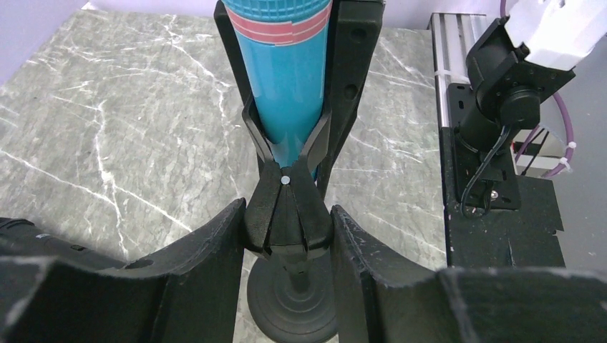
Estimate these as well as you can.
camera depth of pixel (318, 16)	104 millimetres
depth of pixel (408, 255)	337 millimetres
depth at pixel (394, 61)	502 millimetres
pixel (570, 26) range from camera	242 millimetres
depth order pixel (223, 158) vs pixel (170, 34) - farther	pixel (170, 34)
